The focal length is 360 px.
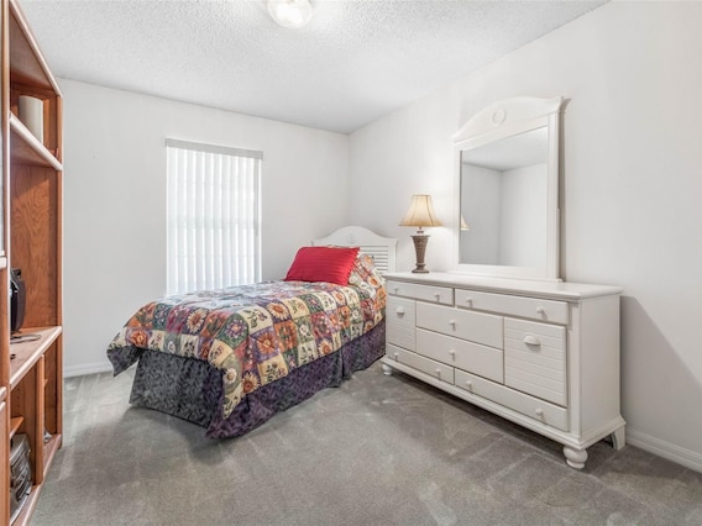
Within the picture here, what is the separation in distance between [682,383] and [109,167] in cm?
416

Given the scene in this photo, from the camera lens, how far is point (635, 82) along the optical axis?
1870 mm

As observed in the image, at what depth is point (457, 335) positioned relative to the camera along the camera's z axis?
2.24 meters

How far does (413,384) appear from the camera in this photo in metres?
2.67

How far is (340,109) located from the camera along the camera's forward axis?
362 centimetres

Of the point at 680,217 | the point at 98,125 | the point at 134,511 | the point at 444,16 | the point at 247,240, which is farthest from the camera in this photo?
the point at 247,240

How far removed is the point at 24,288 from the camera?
1.61m

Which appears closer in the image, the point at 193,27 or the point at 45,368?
the point at 45,368

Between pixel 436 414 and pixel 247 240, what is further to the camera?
pixel 247 240

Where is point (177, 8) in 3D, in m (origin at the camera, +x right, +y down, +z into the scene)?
(-0.99, -1.45, 2.09)

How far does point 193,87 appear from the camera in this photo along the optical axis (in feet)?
10.2

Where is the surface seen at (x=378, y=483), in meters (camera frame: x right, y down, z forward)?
(0.12, 0.96, 1.59)

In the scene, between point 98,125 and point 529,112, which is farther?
point 98,125

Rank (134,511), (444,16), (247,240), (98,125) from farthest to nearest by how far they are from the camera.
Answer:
(247,240) > (98,125) > (444,16) > (134,511)

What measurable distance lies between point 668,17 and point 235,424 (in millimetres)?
3012

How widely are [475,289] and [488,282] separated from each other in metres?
0.13

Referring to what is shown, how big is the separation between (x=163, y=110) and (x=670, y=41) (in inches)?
144

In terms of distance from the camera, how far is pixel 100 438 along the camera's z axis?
77.7 inches

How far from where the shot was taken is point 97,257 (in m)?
3.11

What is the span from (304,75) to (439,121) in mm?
1180

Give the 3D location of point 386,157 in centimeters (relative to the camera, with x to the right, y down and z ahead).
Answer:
(37, -111, 380)

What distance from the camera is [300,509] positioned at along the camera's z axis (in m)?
1.44

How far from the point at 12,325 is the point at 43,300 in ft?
1.11
